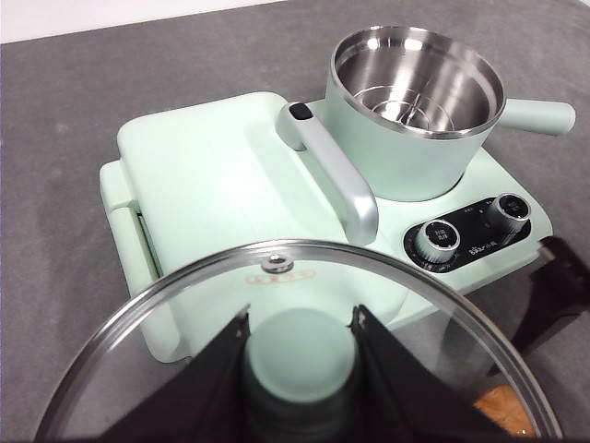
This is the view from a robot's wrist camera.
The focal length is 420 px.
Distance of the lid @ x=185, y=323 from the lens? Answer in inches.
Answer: 6.9
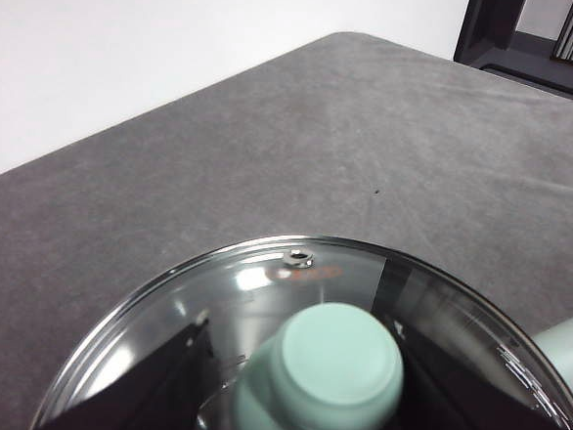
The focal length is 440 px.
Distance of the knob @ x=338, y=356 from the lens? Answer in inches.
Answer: 3.8
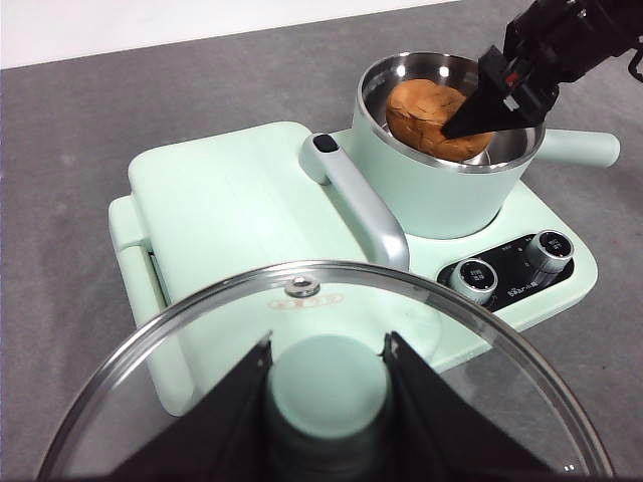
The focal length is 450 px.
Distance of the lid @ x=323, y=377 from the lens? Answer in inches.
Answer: 3.9
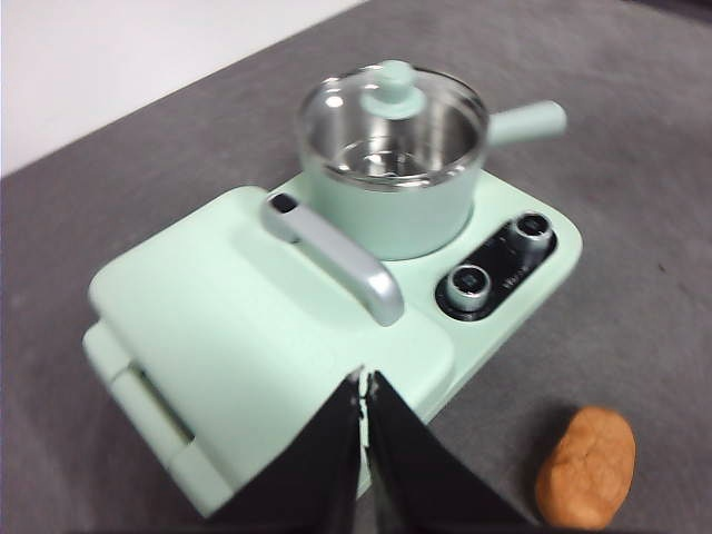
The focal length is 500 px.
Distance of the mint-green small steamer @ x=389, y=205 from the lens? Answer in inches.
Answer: 15.0
